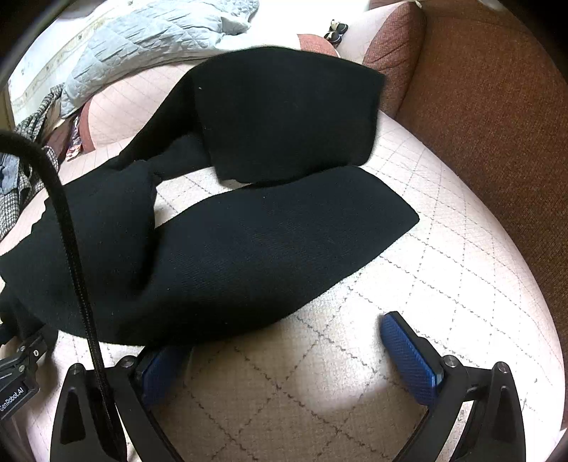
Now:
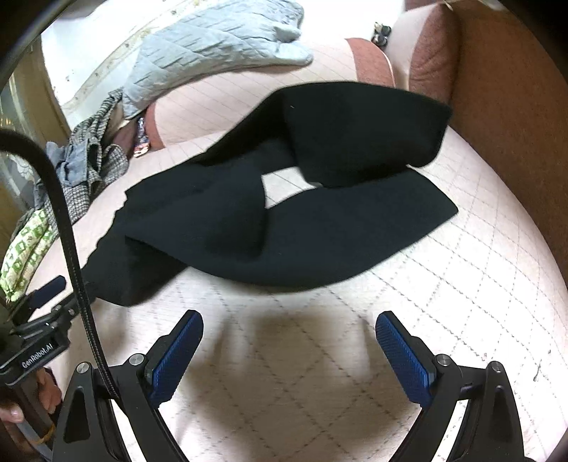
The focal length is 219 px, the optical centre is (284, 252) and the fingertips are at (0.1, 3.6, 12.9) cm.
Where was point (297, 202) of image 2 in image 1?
[200, 212]
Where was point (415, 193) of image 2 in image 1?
[363, 195]
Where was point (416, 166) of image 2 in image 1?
[363, 161]
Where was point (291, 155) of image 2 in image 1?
[205, 152]
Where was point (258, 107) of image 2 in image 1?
[169, 95]
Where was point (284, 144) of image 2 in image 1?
[199, 140]
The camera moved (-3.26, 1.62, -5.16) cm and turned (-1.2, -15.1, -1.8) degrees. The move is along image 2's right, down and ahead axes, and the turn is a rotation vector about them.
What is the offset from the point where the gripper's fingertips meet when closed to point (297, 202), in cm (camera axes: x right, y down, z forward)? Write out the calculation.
Same point in image 1: (200, 212)
Lens distortion: too large to triangulate
Estimated depth ≈ 20.8 cm
Right of the camera = (x − centre x) × depth / focal length = (297 − 284) × 20.8 / 219 = 1.2 cm
Down from the camera = (y − centre y) × depth / focal length = (202 − 252) × 20.8 / 219 = -4.7 cm
From the fingertips = (right, down, depth) − fingertips = (1.2, -4.7, 20.8) − (0.1, 3.6, 12.9) = (1.1, -8.3, 7.9) cm
If I closed now, would that point be between the fingertips? no
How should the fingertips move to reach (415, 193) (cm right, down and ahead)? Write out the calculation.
Same point in image 1: (363, 195)
Lens distortion: too large to triangulate
Estimated depth ≈ 18.2 cm
Right of the camera ≈ 12.9 cm
Down from the camera ≈ -5.7 cm
From the fingertips = (right, down, depth) − fingertips = (12.9, -5.7, 18.2) − (0.1, 3.6, 12.9) = (12.8, -9.3, 5.3) cm
If I closed now, would that point be between the fingertips? no
